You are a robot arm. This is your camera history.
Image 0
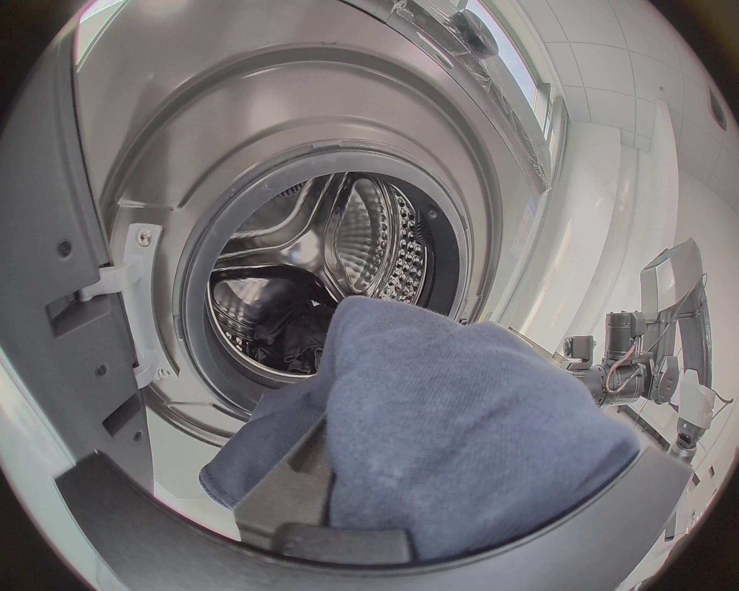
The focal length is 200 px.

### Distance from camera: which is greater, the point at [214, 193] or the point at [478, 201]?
the point at [478, 201]

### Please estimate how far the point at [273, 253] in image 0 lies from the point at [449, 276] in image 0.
13.4 inches

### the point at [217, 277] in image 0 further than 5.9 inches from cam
yes

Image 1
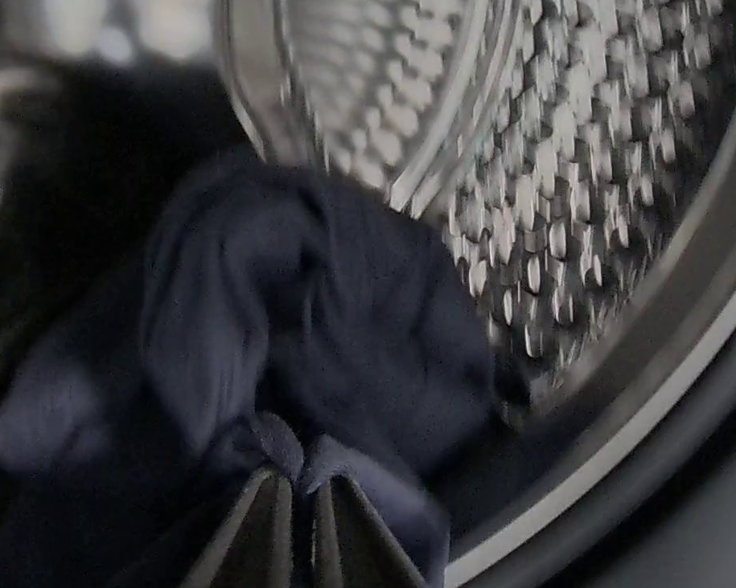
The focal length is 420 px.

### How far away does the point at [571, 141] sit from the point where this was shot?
9.2 inches

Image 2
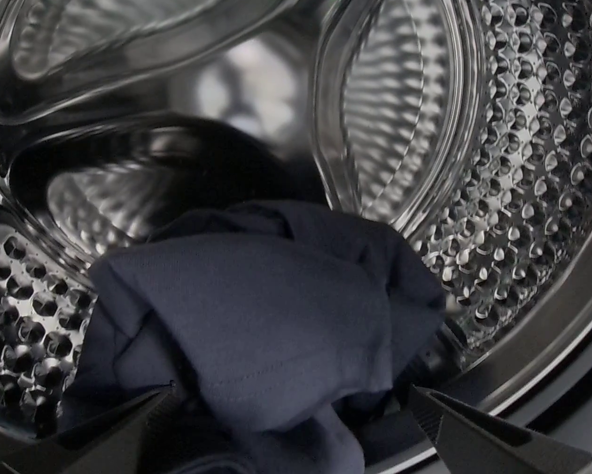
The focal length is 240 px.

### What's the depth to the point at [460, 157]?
9.7 inches

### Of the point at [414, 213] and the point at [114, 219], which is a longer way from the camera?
the point at [414, 213]

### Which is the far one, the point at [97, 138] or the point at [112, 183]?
the point at [112, 183]

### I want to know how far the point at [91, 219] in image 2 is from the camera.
7.9 inches

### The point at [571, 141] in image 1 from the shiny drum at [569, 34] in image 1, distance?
2.6 inches

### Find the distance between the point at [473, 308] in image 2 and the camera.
8.0 inches

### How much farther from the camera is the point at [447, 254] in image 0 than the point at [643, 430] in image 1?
4.6 inches

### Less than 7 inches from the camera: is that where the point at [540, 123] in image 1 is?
no

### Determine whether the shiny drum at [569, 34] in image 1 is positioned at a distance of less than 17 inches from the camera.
yes

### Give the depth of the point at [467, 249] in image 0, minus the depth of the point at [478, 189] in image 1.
-2.5 inches

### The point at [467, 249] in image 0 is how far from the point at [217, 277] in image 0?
18.0 inches

